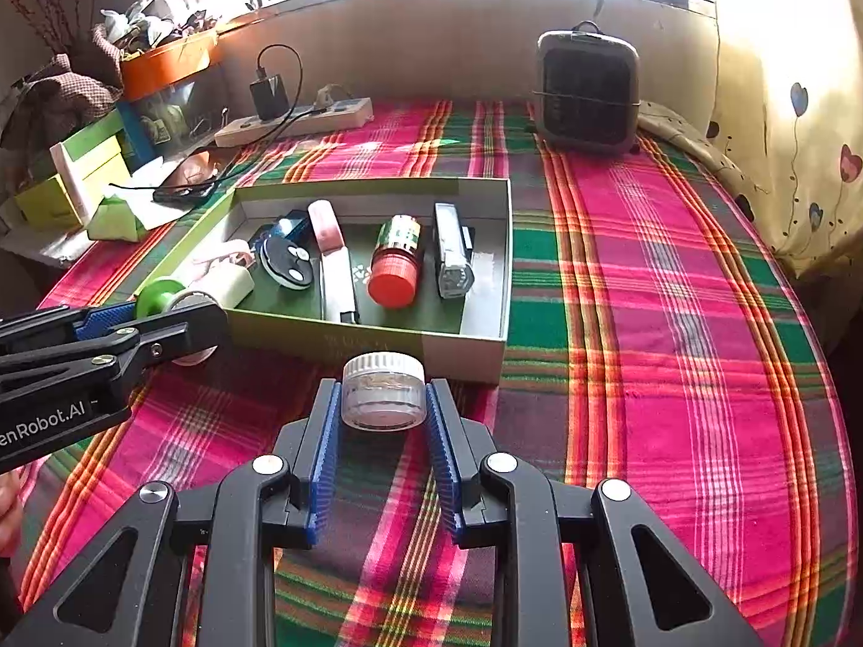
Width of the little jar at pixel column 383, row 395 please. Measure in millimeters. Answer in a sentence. Width-wise, the little jar at pixel column 383, row 395 comes in at 25 mm.
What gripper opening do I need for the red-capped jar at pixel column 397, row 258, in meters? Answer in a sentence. Side to side, the width of the red-capped jar at pixel column 397, row 258 is about 0.029 m.
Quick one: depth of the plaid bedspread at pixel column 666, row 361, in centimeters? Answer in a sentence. From where the picture was taken, the plaid bedspread at pixel column 666, row 361 is about 16.5 cm away.
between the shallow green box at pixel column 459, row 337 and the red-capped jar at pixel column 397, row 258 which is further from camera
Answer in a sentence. Of the shallow green box at pixel column 459, row 337 and the red-capped jar at pixel column 397, row 258, the one with the larger depth is the red-capped jar.
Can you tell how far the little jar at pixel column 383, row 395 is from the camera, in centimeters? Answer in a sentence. Looking through the camera, the little jar at pixel column 383, row 395 is about 11.0 cm away.
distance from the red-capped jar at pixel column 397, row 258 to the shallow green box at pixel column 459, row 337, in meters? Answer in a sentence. The distance from the red-capped jar at pixel column 397, row 258 to the shallow green box at pixel column 459, row 337 is 0.072 m.
